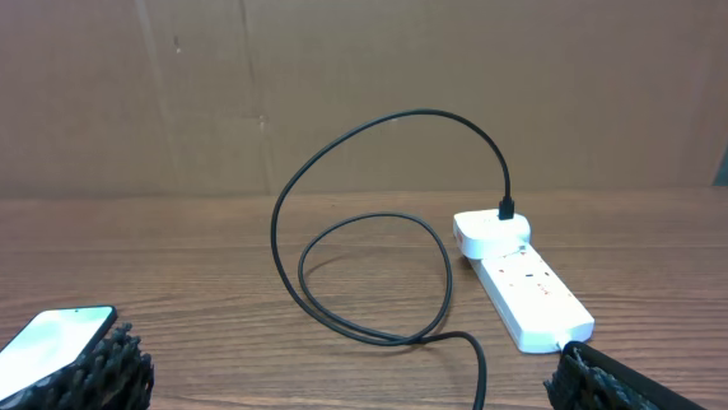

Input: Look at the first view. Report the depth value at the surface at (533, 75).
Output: about 56 cm
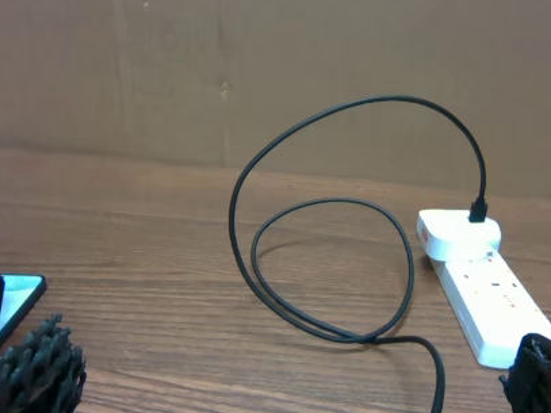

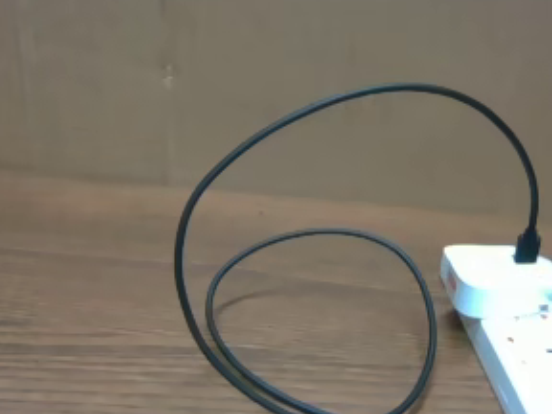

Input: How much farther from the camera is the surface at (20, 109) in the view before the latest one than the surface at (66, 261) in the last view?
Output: 18 cm
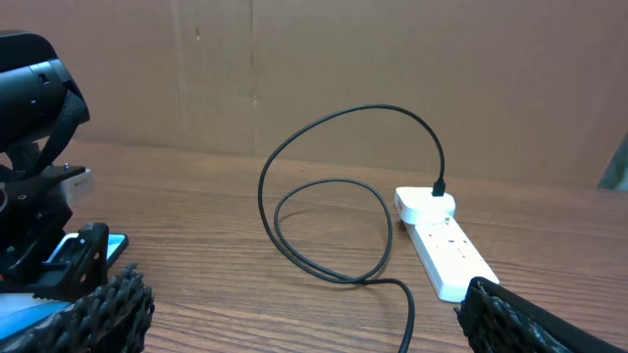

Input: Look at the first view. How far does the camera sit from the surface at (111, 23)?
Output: about 55 cm
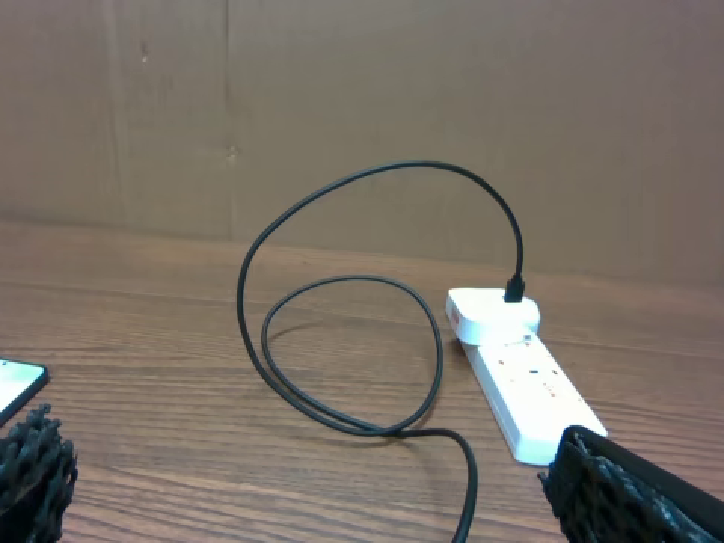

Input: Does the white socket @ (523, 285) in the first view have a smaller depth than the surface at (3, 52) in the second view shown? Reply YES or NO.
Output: YES
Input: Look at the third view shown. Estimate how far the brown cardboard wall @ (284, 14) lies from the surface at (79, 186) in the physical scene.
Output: about 26 cm
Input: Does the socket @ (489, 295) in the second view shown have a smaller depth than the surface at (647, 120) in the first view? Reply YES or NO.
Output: YES
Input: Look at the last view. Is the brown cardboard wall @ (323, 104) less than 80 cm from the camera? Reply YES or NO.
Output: YES
